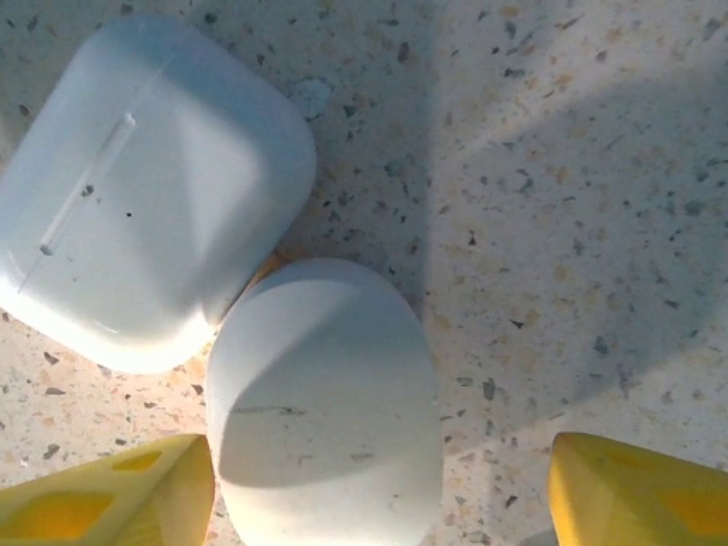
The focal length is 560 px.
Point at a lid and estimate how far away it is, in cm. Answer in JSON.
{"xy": [159, 176], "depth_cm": 8.8}
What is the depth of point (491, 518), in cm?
13.0
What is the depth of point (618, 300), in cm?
12.0
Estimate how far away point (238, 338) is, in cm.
9.2
